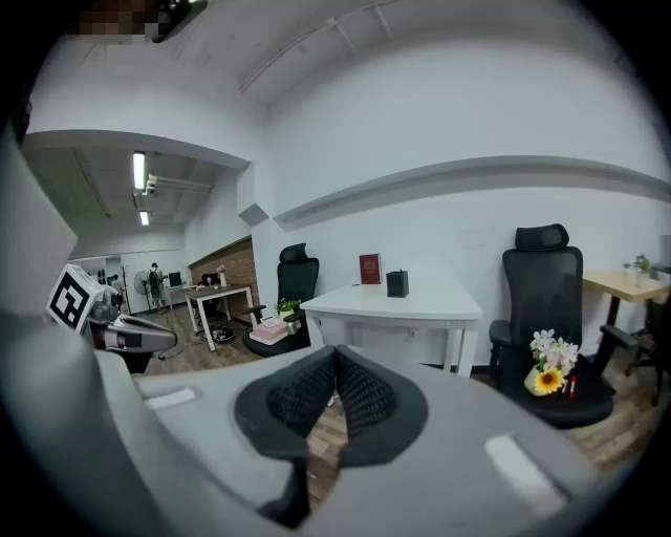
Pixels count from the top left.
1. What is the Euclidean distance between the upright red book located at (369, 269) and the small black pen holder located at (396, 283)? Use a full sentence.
From the upright red book located at (369, 269) to the small black pen holder located at (396, 283) it is 17.3 inches.
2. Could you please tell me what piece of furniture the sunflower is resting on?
A black office chair
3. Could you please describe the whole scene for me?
This is a wide-angle view of an indoor office-like room with pale walls and a wood-look floor. Several tables and dark office chairs are spread around, with flowers and other small items placed on some of them. On the left, an opening leads to a further area with ceiling lights and more furniture.
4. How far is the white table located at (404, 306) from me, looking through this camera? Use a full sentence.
Seen from the camera, the white table located at (404, 306) lies at a depth of 22.9 inches.
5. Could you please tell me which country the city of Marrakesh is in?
Morocco
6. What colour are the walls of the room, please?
White
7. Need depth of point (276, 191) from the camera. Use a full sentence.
The range from the camera to point (276, 191) is 57.9 inches.
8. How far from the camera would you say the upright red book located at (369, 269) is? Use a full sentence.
From the lens, the upright red book located at (369, 269) is about 45.2 inches away.
